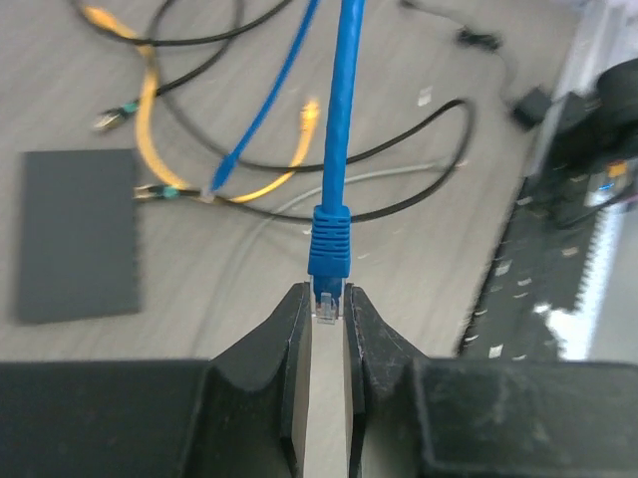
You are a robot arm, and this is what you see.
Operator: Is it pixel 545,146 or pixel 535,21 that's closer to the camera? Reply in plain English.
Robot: Pixel 545,146, I think.
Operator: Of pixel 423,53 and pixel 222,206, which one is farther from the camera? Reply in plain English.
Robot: pixel 423,53
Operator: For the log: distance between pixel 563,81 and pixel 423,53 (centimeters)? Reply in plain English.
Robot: Just about 20.7 centimeters.
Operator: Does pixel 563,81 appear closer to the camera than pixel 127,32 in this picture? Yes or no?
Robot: No
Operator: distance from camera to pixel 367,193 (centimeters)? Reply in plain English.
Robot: The depth is 48.1 centimeters.
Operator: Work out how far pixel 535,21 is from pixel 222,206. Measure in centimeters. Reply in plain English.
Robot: Somewhere around 53.2 centimeters.
